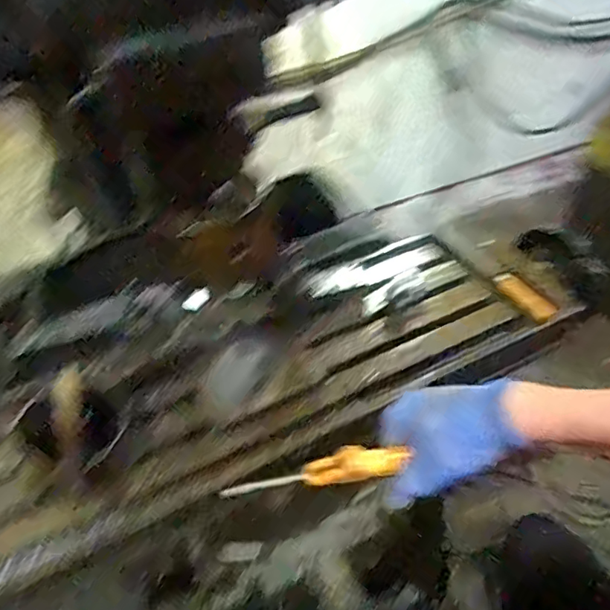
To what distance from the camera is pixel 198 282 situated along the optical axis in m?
0.62

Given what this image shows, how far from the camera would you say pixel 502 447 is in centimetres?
37.0

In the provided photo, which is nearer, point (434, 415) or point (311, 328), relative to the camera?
point (434, 415)

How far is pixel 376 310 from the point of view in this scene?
665 millimetres

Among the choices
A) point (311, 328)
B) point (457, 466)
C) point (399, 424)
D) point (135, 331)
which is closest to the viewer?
point (457, 466)

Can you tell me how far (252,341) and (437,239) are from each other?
0.33 m

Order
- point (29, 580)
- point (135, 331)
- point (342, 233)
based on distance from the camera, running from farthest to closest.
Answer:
point (342, 233) → point (135, 331) → point (29, 580)

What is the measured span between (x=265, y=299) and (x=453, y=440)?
1.038 feet

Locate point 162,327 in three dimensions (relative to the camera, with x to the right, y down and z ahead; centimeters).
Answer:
(-15.9, 2.5, 60.0)

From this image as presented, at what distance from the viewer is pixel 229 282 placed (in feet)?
2.07

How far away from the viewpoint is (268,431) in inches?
21.92

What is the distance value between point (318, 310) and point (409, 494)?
0.999ft

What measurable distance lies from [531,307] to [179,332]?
1.371 feet

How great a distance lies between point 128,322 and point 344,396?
0.821 ft

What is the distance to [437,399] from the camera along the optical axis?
406 mm

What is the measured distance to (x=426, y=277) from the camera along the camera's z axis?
0.69m

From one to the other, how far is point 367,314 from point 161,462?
295 mm

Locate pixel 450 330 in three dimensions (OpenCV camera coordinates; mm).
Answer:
(177, 31, 654)

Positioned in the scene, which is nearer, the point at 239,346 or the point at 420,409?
the point at 420,409

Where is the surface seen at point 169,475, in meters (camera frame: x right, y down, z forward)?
(-0.133, 0.168, 0.527)

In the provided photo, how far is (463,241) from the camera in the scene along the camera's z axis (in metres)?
0.76

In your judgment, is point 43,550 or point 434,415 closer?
point 434,415

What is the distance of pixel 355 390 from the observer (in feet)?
1.91
